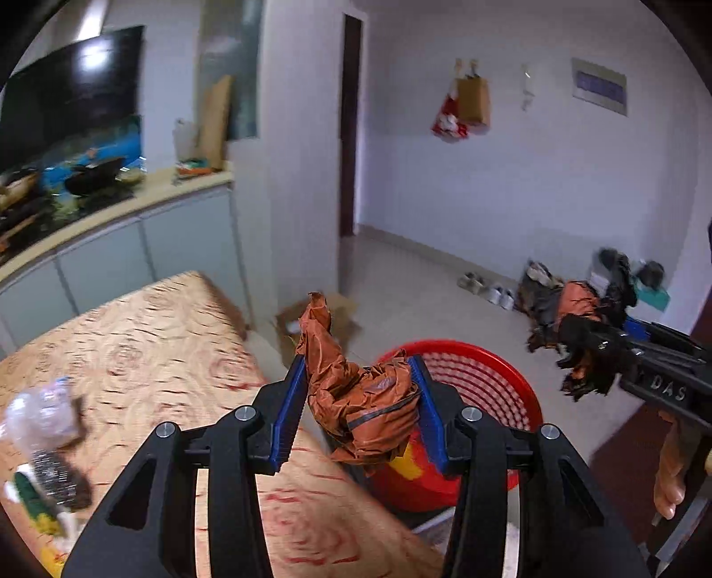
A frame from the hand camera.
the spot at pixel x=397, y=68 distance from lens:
1.527 metres.
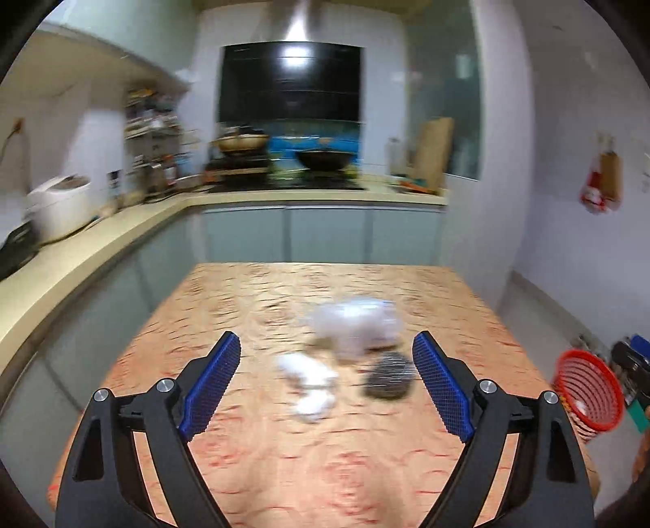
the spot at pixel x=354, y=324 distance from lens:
0.301 metres.
